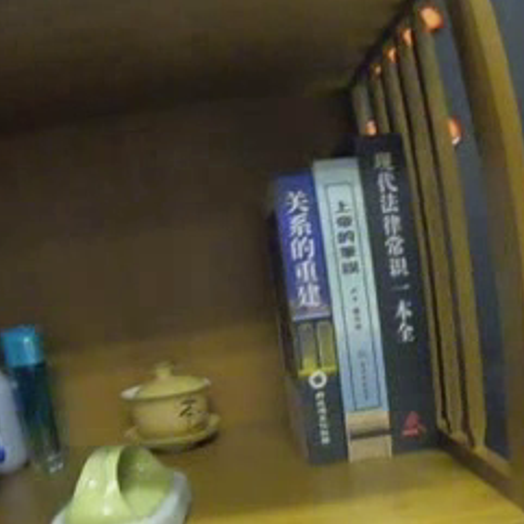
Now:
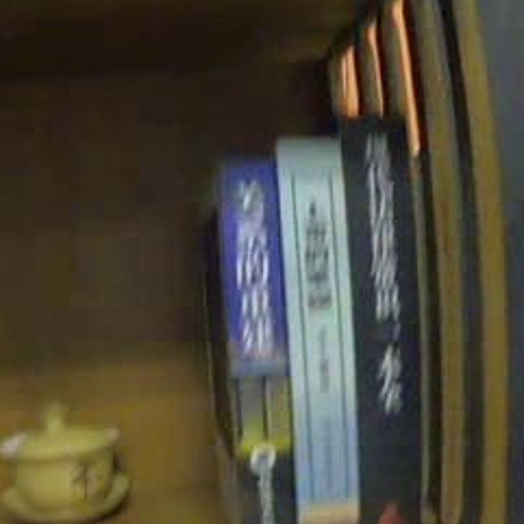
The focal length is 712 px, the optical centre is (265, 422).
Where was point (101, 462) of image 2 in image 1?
[199, 401]
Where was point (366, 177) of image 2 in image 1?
[377, 181]
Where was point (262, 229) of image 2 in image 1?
[306, 222]
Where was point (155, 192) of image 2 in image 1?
[228, 196]
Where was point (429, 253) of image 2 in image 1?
[424, 230]
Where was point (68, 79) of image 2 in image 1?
[152, 114]
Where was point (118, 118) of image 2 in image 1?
[194, 143]
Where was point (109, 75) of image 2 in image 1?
[183, 109]
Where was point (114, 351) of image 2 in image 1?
[205, 321]
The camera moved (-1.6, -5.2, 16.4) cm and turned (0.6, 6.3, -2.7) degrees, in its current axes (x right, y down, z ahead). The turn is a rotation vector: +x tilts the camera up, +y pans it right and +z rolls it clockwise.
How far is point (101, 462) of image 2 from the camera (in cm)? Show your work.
In image 1: (199, 401)
Lens distortion: too large to triangulate
Estimated depth ≈ 48.7 cm
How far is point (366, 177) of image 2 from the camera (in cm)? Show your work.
In image 1: (377, 181)
Lens distortion: too large to triangulate
Estimated depth ≈ 35.3 cm
